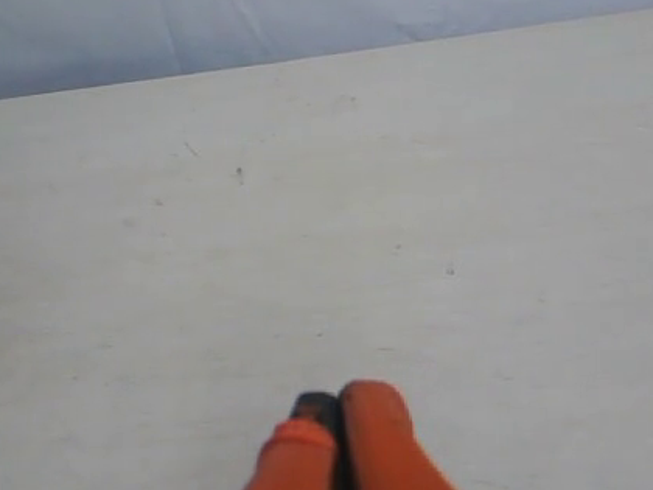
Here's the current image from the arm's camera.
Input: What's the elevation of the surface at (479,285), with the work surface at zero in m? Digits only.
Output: 0.000
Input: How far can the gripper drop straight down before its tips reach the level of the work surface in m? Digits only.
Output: 0.167
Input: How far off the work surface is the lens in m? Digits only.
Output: 0.265
